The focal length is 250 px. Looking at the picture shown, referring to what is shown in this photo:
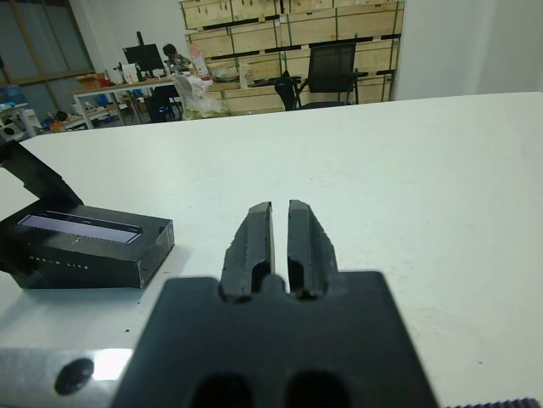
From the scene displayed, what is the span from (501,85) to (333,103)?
1.27 meters

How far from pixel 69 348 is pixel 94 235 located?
7.5cm

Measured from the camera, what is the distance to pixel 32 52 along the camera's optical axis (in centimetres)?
352.3

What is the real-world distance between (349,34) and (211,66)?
1.53 meters

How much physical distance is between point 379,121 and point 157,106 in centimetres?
386.2

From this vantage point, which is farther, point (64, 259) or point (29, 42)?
point (29, 42)

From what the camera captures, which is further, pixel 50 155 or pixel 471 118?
pixel 50 155

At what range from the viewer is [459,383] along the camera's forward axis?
109mm

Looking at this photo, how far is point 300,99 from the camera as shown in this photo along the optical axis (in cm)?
240.9

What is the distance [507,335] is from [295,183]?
220mm

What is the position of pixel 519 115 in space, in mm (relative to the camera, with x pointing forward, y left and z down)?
(406, -397, -171)

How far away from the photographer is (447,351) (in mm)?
122

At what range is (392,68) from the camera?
233.6 cm

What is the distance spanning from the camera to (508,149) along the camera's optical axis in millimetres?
305

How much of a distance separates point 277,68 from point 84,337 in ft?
10.03

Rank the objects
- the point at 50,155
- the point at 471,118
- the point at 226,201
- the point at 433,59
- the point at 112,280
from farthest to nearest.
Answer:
the point at 433,59 → the point at 50,155 → the point at 471,118 → the point at 226,201 → the point at 112,280

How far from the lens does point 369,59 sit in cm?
233.6

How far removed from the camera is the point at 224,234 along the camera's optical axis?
225mm

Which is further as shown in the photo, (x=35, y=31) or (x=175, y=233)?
(x=35, y=31)

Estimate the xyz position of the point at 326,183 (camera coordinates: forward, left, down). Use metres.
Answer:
(0.286, -0.052, -0.040)

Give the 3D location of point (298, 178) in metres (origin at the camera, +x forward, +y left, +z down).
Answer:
(0.303, -0.021, -0.047)

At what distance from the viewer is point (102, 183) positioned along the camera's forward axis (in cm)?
36.3

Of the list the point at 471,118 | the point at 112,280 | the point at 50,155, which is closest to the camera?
the point at 112,280
